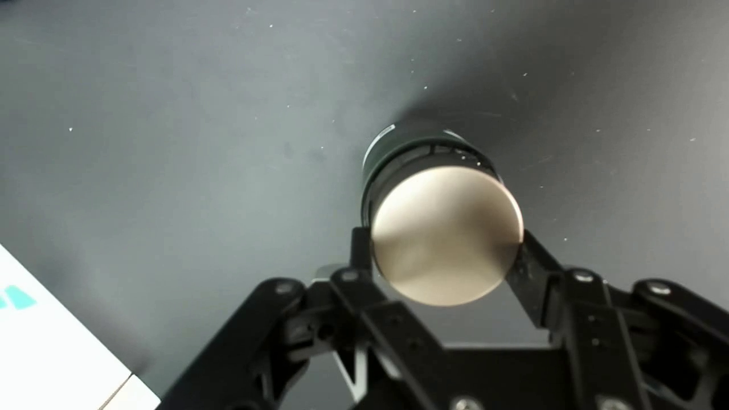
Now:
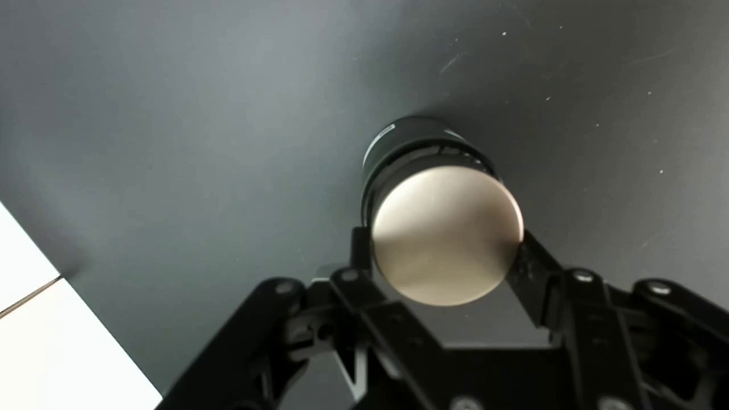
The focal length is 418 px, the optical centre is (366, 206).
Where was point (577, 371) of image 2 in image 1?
on the gripper
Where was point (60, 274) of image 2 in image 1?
[131, 372]
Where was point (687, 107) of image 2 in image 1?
[571, 193]
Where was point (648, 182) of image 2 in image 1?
[557, 248]
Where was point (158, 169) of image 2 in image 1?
[194, 288]
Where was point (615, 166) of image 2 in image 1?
hidden
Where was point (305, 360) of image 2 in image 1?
on the gripper
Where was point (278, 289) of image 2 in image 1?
on the gripper
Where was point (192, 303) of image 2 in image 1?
hidden
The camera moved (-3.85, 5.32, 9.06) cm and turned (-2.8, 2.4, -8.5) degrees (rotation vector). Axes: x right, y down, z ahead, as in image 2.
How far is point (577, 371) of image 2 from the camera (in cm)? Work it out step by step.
Match in image 1: it moves with the camera, so can't triangulate
Depth ≈ 8.0 cm
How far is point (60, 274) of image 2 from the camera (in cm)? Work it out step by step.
Match in image 1: (131, 372)
Lens distortion: small
Without the rotation = (131, 372) rotated by (2.8, -2.4, 8.5) degrees = (91, 315)
Parallax in y = 315 − 274 = 41 px
Pixels from centre = 315 − 206 = 109 px
Depth = (focal length × move down − pixels from centre × move ahead) ÷ parallax = (418 × 5.32 − 109 × 9.06) ÷ 41 = (2223.76 − 987.54) ÷ 41 = 1236.22 ÷ 41 = 30.2 cm
